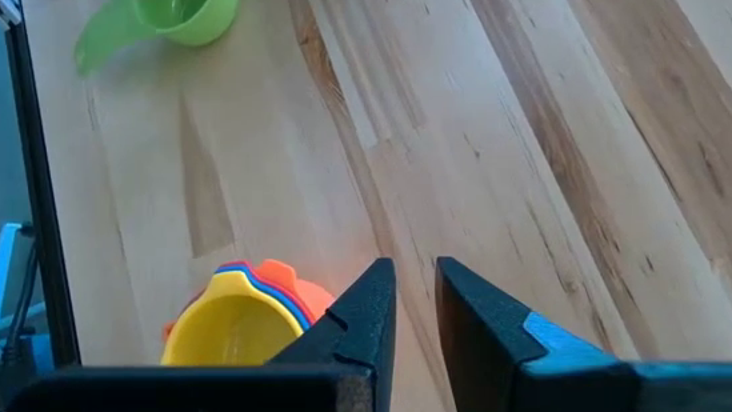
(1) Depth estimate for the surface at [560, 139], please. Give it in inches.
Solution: 8.6
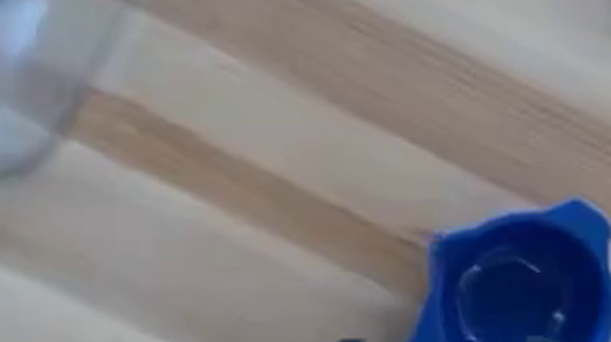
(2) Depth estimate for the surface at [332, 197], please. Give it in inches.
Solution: 8.5
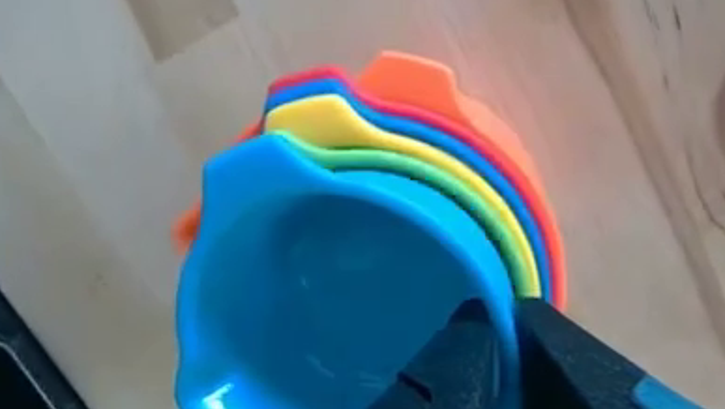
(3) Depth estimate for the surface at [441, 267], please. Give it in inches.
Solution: 4.7
